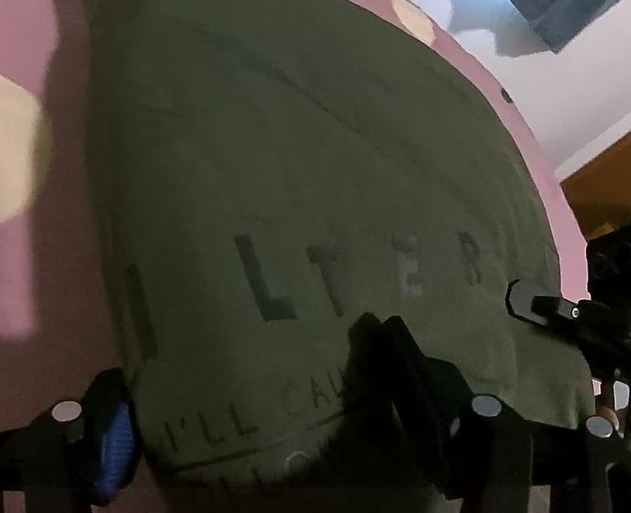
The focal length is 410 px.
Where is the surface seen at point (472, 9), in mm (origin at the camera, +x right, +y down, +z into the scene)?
(399, -582, 816)

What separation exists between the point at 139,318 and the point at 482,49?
45.50 inches

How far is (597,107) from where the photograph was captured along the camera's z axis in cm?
146.6

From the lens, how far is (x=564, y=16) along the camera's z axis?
740mm

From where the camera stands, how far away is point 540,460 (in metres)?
0.07

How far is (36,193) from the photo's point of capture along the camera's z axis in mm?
141

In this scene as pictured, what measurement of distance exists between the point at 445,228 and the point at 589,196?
2234 millimetres

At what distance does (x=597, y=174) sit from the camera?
1.81 meters

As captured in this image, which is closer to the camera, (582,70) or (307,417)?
(307,417)

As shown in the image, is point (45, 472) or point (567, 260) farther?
point (567, 260)

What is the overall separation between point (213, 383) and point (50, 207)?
112 millimetres

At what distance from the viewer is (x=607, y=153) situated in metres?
1.76

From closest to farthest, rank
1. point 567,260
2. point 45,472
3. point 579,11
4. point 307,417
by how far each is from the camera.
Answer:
point 45,472 < point 307,417 < point 567,260 < point 579,11

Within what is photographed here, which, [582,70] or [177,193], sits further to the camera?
[582,70]

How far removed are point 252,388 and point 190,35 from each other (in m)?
0.13

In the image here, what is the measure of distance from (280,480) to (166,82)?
0.408 feet

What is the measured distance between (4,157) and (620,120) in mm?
2403

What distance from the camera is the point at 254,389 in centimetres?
9.1

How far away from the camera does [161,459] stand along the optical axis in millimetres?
84

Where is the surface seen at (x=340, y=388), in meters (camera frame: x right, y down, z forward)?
(0.007, 0.034, 0.104)

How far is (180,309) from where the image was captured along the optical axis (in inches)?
3.75

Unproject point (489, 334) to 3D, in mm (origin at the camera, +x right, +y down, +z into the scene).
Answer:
(71, 32, 155)

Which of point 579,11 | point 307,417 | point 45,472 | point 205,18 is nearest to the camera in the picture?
point 45,472
